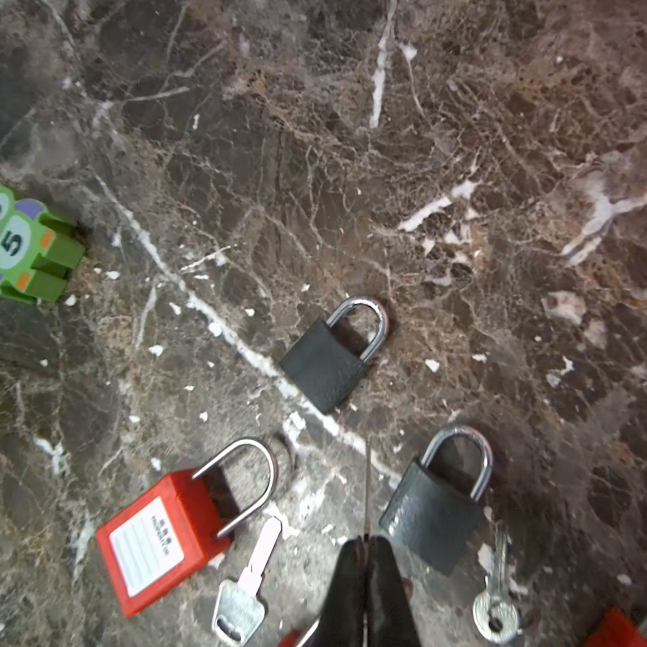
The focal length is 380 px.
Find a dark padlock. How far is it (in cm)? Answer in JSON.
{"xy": [431, 515], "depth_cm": 14.4}
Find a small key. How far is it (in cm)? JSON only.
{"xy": [238, 617], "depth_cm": 16.6}
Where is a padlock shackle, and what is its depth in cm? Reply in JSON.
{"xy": [245, 441], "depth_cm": 16.8}
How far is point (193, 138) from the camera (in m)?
0.219
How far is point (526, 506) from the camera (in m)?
0.148
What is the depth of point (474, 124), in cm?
17.9
